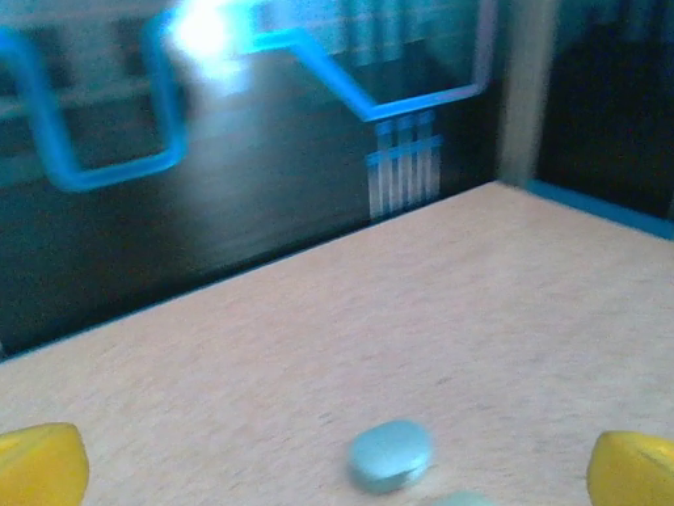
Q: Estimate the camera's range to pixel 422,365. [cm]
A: 46.3 cm
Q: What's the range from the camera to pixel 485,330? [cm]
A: 50.2 cm
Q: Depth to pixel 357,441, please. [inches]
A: 14.2 in
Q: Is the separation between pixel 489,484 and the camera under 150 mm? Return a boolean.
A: false
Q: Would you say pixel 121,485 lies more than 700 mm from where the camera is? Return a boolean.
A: false
